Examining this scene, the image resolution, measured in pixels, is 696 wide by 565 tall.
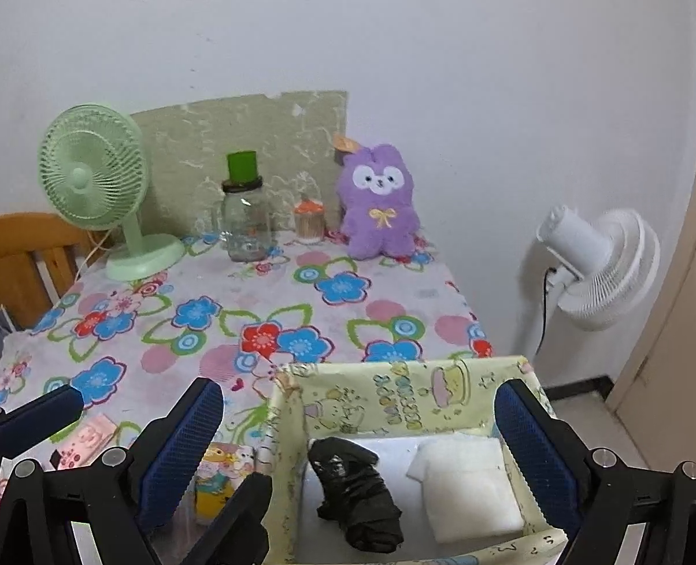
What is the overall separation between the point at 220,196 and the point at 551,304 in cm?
74.9

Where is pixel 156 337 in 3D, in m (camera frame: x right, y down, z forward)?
(-0.260, 0.074, 0.429)

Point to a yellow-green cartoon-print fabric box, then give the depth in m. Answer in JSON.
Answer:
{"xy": [402, 394], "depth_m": 0.265}

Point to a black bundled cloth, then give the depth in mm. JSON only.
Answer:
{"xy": [355, 495], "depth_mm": 221}

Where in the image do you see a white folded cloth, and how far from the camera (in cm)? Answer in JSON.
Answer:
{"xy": [471, 489], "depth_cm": 22.1}

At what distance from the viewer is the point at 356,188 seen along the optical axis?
0.606 m

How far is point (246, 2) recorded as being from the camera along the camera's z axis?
49.3 cm

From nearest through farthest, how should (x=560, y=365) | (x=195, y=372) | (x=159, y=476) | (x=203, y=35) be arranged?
(x=159, y=476) < (x=195, y=372) < (x=203, y=35) < (x=560, y=365)

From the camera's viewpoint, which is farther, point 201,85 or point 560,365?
point 560,365

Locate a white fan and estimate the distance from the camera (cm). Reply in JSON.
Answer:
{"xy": [598, 264], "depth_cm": 59.6}

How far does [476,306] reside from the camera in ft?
2.872

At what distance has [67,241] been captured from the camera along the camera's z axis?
65.5 cm

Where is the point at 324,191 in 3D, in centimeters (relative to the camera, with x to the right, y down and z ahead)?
(-4.8, -18.4, 70.5)

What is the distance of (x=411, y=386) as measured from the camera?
0.262m

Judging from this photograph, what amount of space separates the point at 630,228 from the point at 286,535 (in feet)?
2.514

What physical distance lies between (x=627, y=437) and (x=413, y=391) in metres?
1.339

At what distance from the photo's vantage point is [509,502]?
211mm

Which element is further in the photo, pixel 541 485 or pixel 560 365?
pixel 560 365

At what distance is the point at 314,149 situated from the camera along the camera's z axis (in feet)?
2.168

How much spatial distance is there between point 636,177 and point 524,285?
0.464 meters

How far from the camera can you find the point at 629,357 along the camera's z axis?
996mm
